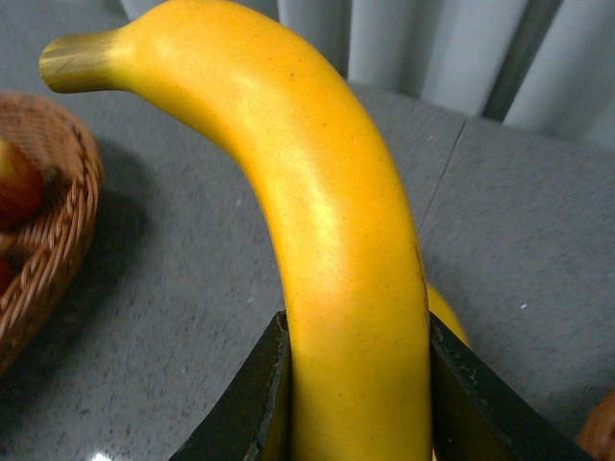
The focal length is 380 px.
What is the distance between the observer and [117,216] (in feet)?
1.139

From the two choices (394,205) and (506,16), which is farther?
(506,16)

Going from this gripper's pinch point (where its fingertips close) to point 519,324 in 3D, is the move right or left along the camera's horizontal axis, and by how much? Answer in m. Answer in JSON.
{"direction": "right", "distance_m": 0.143}

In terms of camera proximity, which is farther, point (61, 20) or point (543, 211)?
point (61, 20)

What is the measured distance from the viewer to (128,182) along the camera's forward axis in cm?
36.9

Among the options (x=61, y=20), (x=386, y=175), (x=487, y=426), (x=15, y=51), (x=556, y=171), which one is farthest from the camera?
(x=61, y=20)

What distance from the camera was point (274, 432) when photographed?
0.226ft

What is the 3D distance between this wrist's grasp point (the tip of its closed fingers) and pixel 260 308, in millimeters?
198

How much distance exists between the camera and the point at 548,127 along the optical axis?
38.1 cm

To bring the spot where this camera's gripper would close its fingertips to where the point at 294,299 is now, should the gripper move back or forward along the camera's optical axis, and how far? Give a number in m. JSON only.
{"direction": "back", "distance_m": 0.018}

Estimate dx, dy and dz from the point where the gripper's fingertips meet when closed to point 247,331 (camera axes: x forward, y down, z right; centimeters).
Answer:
(18.1, 4.9, -5.3)

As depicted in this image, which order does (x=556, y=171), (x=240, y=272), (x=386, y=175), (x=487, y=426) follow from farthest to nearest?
(x=556, y=171), (x=240, y=272), (x=386, y=175), (x=487, y=426)

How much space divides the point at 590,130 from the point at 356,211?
0.417 metres

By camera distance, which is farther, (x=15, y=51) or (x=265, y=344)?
(x=15, y=51)

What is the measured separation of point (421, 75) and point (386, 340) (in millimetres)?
419

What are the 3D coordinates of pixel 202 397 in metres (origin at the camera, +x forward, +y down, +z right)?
(0.259, 0.110, -0.072)

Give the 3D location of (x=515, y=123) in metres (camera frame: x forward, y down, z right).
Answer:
(0.387, -0.114, 0.211)

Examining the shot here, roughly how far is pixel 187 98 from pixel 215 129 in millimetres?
10

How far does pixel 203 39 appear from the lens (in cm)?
8.9

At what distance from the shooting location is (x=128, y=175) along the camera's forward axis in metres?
0.375

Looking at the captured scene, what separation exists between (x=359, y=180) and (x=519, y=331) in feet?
0.812

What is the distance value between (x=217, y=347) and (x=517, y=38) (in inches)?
14.20

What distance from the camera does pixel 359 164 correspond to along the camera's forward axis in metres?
0.081

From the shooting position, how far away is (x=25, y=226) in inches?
13.25

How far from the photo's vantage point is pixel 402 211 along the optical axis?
0.084 meters

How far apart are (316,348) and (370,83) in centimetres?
41.1

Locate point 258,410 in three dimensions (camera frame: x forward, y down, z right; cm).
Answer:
(6.5, 3.0, -0.9)
